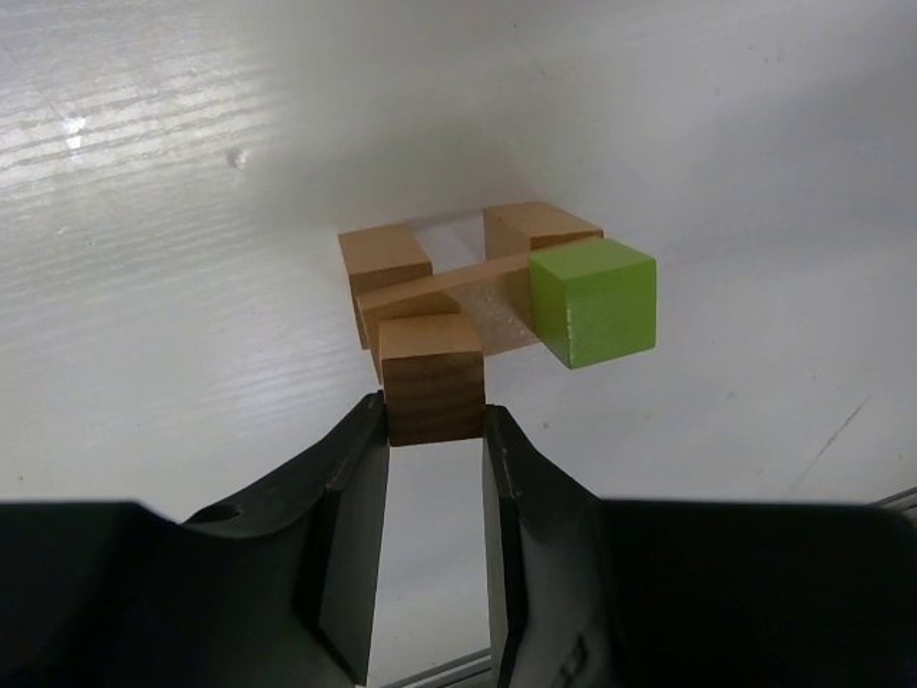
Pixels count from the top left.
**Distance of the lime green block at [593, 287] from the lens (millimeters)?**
Somewhere near 136 millimeters.

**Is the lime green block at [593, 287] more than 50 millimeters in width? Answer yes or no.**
no

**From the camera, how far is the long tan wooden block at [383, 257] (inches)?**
I'd say 6.7 inches.

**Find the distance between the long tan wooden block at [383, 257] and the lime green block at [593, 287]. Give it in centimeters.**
6.7 centimeters or so.

